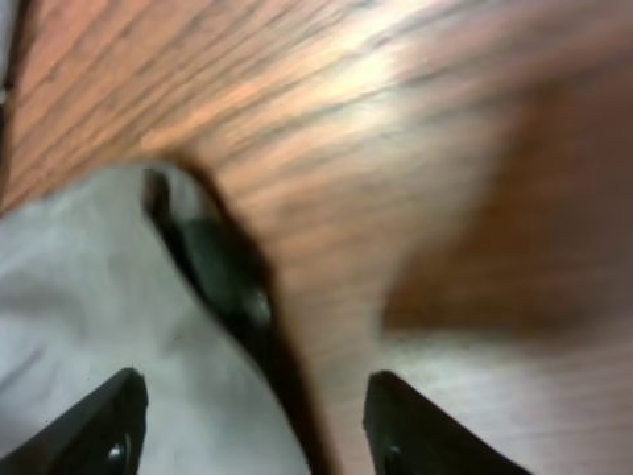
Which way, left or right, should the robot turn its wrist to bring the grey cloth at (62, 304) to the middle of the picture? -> left
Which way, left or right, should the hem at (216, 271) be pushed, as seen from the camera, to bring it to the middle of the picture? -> right
